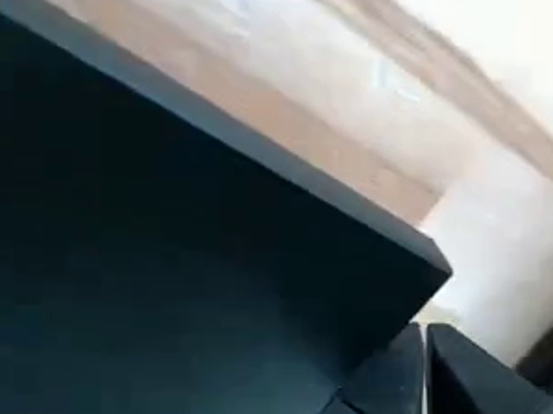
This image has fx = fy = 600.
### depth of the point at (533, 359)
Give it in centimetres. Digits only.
16.3

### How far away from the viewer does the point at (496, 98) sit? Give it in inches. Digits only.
5.0

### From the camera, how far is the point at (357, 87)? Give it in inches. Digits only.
4.7

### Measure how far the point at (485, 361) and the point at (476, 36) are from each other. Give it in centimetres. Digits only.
7.0

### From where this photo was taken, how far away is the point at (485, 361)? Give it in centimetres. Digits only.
8.1

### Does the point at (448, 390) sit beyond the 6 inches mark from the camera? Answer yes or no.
no

